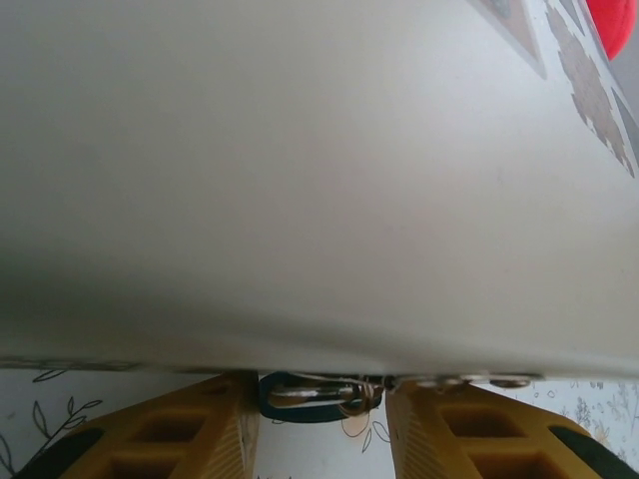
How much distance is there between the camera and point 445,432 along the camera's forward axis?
0.062 metres

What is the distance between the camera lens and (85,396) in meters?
0.082

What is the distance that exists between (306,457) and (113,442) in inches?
2.54

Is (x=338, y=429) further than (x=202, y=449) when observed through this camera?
Yes

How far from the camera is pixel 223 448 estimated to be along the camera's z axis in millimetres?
63

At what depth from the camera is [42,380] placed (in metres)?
0.079

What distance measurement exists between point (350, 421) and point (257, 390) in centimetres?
4.6

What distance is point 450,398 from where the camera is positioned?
2.88 inches

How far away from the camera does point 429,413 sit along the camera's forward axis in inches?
2.69

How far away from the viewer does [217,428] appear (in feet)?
0.213

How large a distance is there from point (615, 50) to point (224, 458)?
0.429 metres

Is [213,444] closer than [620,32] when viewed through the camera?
Yes

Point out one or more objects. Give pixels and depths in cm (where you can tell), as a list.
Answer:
- padlock (314, 412): 9.0 cm
- cream patterned box (299, 179)

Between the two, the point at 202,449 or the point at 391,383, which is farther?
the point at 391,383

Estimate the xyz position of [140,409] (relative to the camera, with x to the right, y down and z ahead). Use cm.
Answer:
(-3.2, 3.1, 7.1)

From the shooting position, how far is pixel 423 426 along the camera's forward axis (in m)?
0.064

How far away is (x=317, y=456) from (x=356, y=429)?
0.058 ft

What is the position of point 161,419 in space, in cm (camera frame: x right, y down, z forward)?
(-2.8, 3.3, 7.1)
